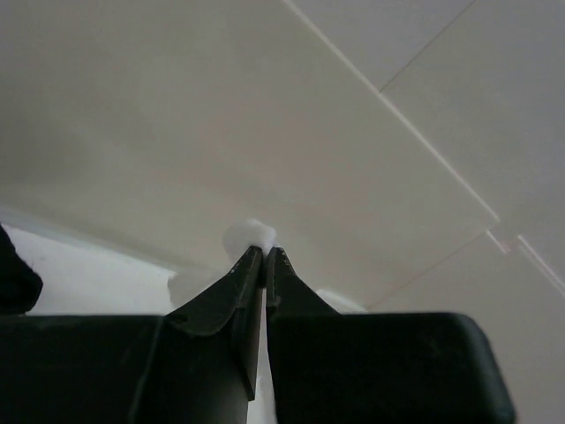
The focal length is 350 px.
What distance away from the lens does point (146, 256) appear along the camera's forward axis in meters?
0.72

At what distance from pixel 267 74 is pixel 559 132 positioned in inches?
24.56

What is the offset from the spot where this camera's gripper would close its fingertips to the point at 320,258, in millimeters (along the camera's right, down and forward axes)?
(114, 84, 691)

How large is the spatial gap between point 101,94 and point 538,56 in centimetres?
70.4

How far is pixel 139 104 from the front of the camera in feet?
1.65

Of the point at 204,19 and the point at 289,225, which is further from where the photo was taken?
the point at 289,225

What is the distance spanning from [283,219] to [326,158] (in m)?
0.16

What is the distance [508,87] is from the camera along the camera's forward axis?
607 mm

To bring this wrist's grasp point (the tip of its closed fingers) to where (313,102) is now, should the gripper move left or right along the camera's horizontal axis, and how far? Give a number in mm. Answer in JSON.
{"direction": "right", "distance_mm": 65}

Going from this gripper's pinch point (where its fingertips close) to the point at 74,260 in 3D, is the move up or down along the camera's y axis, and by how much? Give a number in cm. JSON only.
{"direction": "down", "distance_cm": 6.0}

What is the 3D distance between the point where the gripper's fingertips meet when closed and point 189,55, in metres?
0.41

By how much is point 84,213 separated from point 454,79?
695 mm

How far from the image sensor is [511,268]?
812 mm

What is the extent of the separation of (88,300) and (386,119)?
596mm

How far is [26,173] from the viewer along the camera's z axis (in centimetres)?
55.2

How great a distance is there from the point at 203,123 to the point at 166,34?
135 millimetres

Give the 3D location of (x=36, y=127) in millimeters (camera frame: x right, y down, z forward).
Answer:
(-353, -132, 502)

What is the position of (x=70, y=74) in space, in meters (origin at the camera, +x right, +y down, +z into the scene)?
(-0.277, -0.192, 0.458)

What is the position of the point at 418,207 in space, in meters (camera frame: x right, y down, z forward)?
(0.320, -0.022, 0.767)

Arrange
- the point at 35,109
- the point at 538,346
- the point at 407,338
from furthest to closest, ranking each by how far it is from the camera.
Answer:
1. the point at 538,346
2. the point at 35,109
3. the point at 407,338

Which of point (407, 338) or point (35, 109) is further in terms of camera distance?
point (35, 109)

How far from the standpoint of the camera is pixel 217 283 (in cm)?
10.0

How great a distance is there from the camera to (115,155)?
0.55 meters

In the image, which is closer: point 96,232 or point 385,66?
point 385,66

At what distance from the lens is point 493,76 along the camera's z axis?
58.7 centimetres

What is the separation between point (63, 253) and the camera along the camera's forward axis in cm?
60.1

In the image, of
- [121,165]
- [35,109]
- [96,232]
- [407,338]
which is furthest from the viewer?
[96,232]
